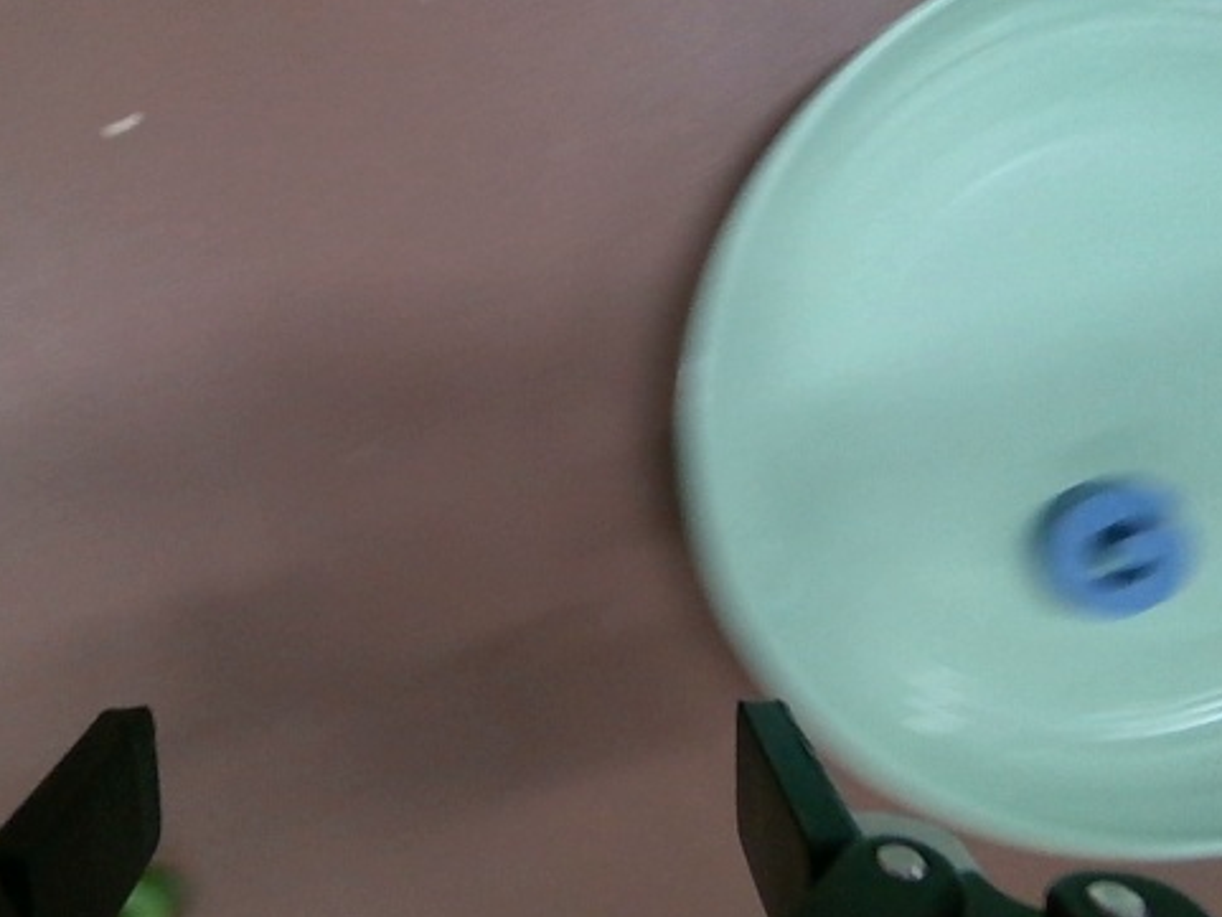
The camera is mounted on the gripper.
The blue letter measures 0.033 meters across.
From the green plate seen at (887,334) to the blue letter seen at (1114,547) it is 0.072 meters.
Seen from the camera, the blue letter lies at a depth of 0.222 meters.
